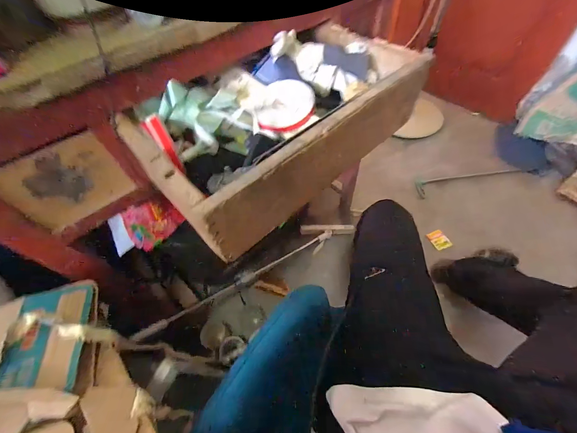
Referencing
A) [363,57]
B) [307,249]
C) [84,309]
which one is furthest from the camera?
[307,249]

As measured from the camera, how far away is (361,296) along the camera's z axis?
1.684 feet

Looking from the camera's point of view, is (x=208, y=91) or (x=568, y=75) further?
(x=568, y=75)

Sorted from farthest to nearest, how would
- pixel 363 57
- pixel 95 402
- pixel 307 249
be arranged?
1. pixel 307 249
2. pixel 363 57
3. pixel 95 402

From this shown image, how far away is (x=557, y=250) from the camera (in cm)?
99.8

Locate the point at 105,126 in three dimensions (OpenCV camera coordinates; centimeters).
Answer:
(-24.5, -12.1, 35.1)

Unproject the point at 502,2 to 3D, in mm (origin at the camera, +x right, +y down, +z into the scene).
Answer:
(959, -957, 1164)

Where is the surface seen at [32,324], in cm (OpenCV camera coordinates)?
(-34.2, 14.4, 34.9)

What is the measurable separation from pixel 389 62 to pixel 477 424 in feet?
1.70

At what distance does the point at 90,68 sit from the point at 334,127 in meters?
0.30

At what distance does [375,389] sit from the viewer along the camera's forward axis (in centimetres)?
33.2

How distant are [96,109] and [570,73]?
1.67 meters

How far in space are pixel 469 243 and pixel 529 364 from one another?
0.79 m

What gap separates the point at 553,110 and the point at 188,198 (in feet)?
5.00

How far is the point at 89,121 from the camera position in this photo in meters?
0.33

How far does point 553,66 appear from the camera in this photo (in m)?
1.13

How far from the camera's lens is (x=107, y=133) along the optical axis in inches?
14.02

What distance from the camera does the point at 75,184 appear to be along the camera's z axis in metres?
0.37

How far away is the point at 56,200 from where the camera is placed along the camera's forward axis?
14.55 inches

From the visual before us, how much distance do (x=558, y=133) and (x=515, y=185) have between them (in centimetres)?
31.8

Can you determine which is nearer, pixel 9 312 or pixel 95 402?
pixel 95 402

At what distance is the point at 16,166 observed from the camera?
1.015 feet

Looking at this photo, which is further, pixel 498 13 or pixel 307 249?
pixel 498 13
